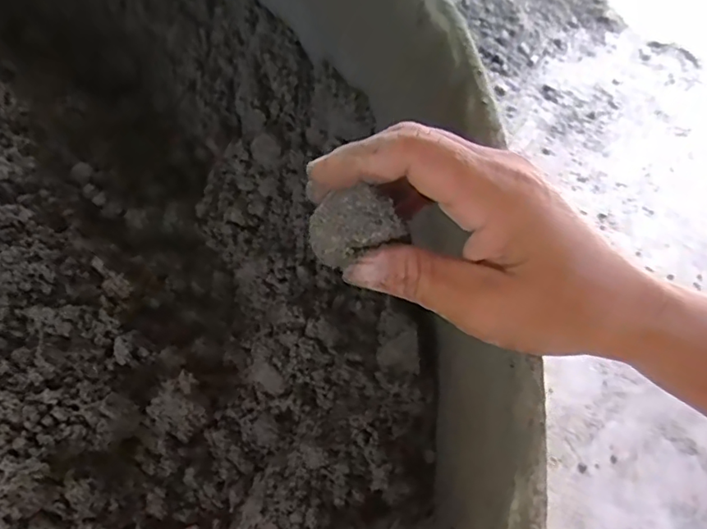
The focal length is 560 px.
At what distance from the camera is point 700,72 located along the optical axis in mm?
2003

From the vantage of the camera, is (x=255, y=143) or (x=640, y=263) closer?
(x=255, y=143)

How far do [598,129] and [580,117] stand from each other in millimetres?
68

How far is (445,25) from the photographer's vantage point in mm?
332

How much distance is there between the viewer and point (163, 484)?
0.426 metres

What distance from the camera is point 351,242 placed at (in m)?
0.213

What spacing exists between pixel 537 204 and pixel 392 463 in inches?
9.73

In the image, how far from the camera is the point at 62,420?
39.9 centimetres

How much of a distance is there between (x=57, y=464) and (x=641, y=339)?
1.257 ft

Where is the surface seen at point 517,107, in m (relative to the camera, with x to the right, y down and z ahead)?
(0.531, -0.510, 1.813)

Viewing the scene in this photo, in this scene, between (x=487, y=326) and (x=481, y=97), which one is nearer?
(x=487, y=326)

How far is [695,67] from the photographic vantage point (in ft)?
6.588

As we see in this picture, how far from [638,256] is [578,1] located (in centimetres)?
106.9

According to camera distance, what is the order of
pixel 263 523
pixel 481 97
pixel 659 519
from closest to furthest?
pixel 481 97 < pixel 263 523 < pixel 659 519

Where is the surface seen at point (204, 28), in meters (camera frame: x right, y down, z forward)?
(-0.176, -0.280, 0.661)

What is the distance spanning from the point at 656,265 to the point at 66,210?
58.98 inches

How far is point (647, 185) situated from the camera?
1691mm

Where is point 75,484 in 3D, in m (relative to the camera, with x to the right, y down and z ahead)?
(-0.196, 0.155, 0.387)

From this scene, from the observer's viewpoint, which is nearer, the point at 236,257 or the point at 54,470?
the point at 54,470

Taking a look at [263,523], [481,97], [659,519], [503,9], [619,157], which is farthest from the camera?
[503,9]

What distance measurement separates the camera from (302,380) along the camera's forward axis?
0.430 metres

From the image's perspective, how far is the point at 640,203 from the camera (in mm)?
1639

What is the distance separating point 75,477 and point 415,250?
1.066 feet
